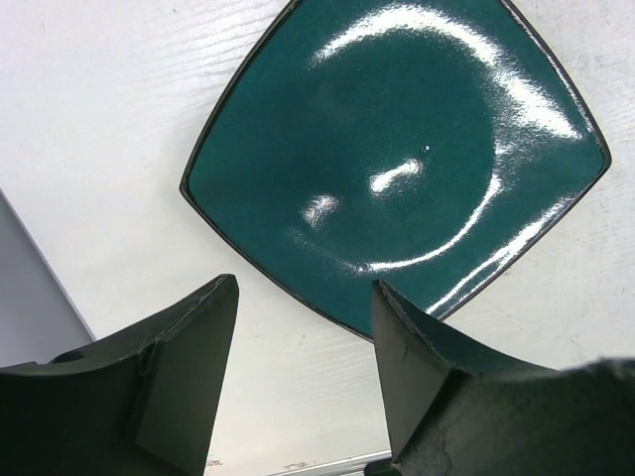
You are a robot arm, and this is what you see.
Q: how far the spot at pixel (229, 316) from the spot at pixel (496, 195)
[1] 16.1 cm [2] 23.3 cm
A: 1
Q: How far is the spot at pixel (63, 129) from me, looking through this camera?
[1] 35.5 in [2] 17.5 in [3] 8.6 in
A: 3
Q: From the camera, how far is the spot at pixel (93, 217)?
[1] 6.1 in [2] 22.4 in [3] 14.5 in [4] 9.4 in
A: 4
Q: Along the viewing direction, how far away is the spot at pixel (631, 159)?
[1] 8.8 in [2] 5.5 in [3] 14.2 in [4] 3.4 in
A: 1
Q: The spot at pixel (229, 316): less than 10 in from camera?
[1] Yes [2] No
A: 1
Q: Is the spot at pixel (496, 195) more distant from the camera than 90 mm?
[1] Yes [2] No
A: 1
